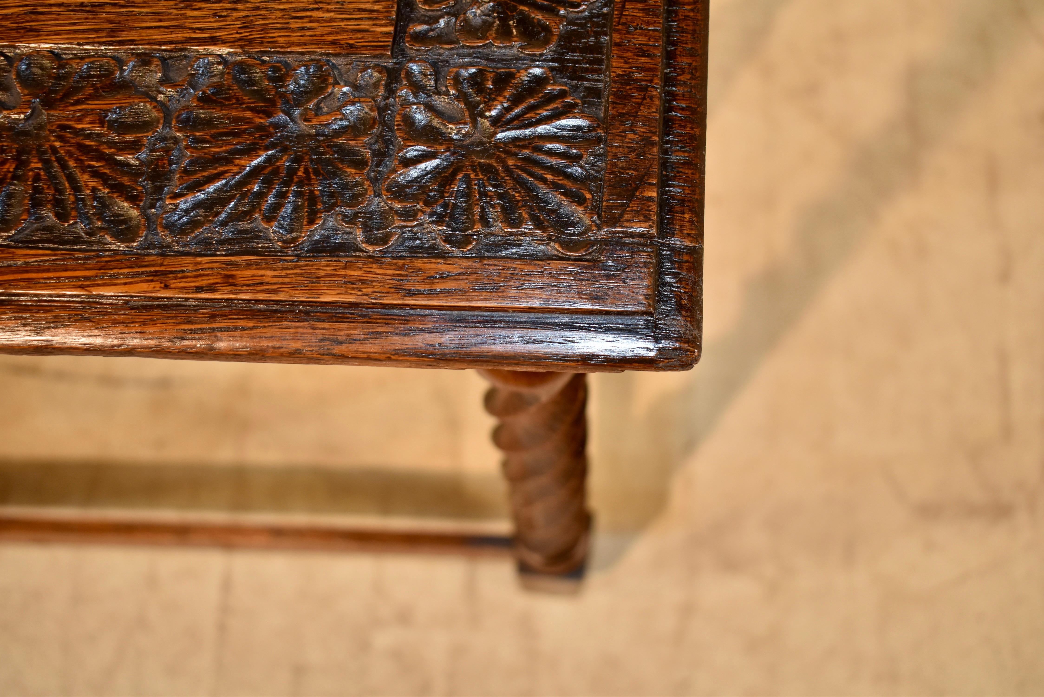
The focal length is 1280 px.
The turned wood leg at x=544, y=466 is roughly 5 cm across.
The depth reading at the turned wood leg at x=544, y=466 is 78 cm.
